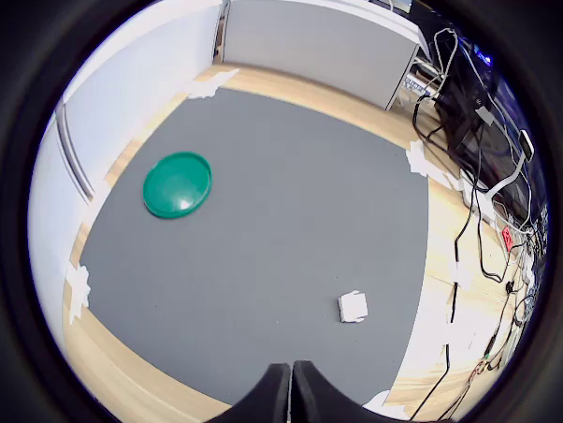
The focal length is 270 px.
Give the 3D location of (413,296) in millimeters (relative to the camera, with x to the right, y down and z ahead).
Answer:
(145, 91, 242)

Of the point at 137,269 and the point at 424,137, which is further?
the point at 424,137

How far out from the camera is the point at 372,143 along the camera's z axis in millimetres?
344

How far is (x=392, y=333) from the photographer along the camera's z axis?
0.220 metres

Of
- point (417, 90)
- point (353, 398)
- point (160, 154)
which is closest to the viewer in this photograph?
point (353, 398)

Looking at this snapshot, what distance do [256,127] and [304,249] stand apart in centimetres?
17.3

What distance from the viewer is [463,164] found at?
1.150 feet

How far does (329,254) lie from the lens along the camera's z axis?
0.840 ft

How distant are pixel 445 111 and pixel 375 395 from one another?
0.527 m

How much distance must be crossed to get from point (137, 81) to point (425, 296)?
0.456 m

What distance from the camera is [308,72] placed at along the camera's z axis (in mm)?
399

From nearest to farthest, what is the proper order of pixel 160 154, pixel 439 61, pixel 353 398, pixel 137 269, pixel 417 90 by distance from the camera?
1. pixel 353 398
2. pixel 137 269
3. pixel 160 154
4. pixel 439 61
5. pixel 417 90

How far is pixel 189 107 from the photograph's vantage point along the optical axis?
0.344 meters

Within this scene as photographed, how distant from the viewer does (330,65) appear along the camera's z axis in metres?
0.367

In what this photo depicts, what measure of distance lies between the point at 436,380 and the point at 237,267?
0.289m

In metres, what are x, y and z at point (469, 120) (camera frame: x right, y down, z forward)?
(0.324, -0.167, 0.288)

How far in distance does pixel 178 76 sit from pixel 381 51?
13.12 inches

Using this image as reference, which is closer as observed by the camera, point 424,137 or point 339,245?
point 339,245

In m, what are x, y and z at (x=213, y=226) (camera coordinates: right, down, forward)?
(-0.067, 0.015, 0.256)

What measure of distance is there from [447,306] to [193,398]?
1.007 ft

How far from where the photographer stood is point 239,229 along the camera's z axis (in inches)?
10.13

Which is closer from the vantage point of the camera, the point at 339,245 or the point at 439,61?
the point at 339,245

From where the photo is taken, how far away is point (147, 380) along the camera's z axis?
6.41 inches
